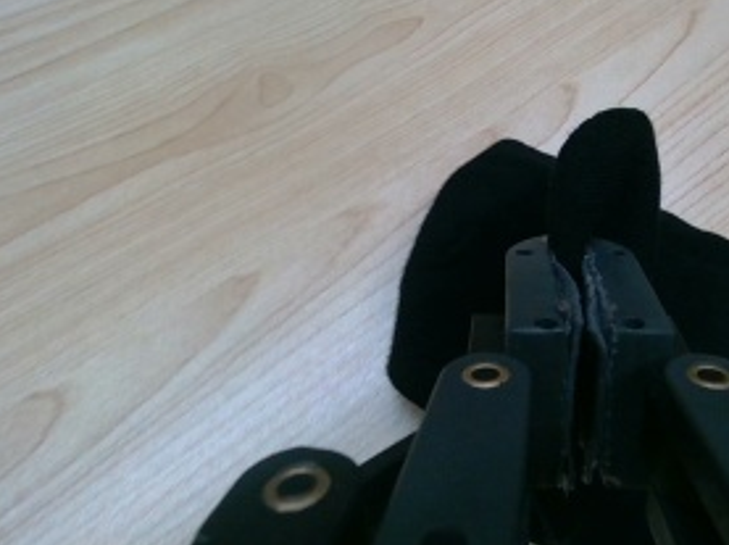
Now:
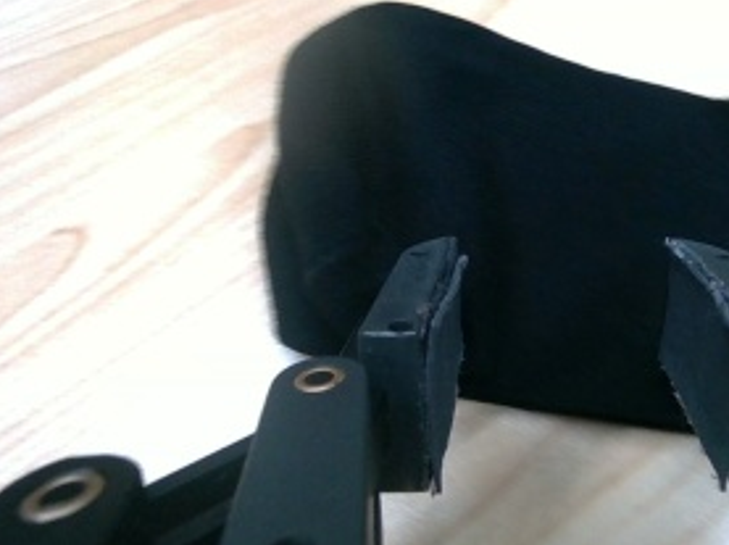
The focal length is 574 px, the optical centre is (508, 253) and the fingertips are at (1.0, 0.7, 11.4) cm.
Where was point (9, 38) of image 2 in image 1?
out of view
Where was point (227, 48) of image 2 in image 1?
[214, 190]
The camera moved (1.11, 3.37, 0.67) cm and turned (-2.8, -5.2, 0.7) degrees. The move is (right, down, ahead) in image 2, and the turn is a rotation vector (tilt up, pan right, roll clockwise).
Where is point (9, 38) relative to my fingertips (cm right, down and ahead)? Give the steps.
Same point in image 1: out of view, so can't triangulate
Estimated depth ~ 17.0 cm
Right of the camera ~ -15.0 cm
Down from the camera ~ -6.4 cm
From the fingertips = (right, down, depth) - fingertips = (-15.0, -6.4, 17.0) - (1.0, 0.7, 11.4) = (-16.0, -7.1, 5.6) cm
Between the fingers? no
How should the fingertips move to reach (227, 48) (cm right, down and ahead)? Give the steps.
Same point in image 1: (214, 190)
Lens distortion: small
Corrected for the turn = (214, 190) rotated by (2.8, 5.2, -0.7) degrees = (275, 168)
Parallax in y = 168 - 48 = 120 px
Pixels from centre = 168 - 253 = -85 px
Depth = (focal length * move down - pixels from centre * move ahead) / parallax = (574 * 3.37 - (-85) * 0.67) / 120 = (1934.38 - (-56.95)) / 120 = 1991.33 / 120 = 16.6 cm
Right of the camera = (x - centre x) * depth / focal length = (227 - 508) * 16.6 / 574 = -8.1 cm
Down from the camera = (y - centre y) * depth / focal length = (48 - 253) * 16.6 / 574 = -5.9 cm
From the fingertips = (right, down, depth) - fingertips = (-8.1, -5.9, 16.6) - (1.0, 0.7, 11.4) = (-9.1, -6.6, 5.2) cm
Between the fingers? no
